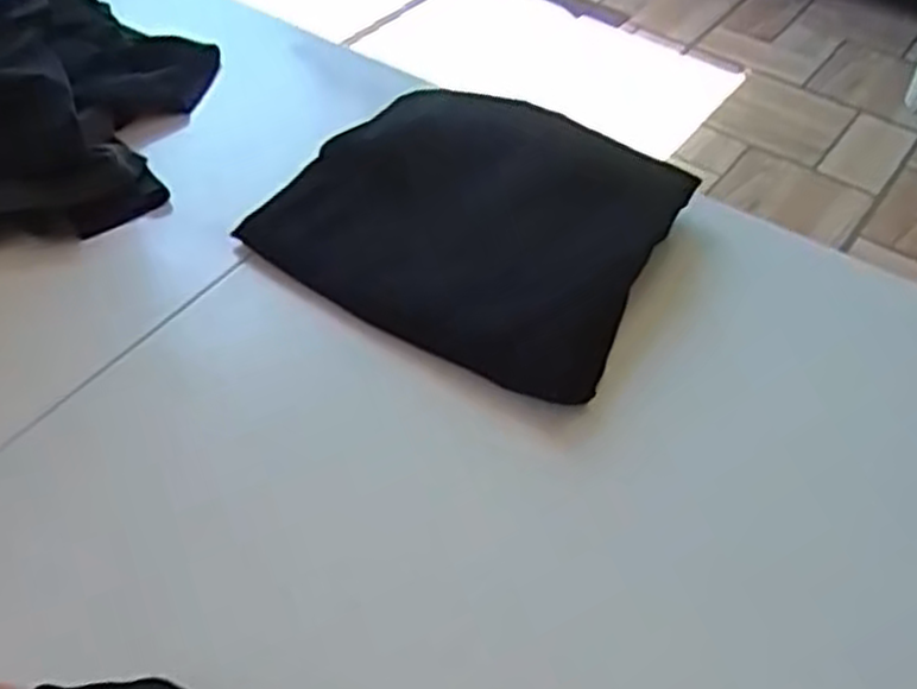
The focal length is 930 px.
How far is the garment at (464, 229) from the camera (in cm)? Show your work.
Edge pixels: (245, 217), (597, 389)
Physical size ≈ 31.3 cm
Size in the image = √((597 − 245)² + (389 − 217)²) = 392 px
Depth = focal length × physical size / size in the image = 930 × 31.3 / 392 = 74.3 cm
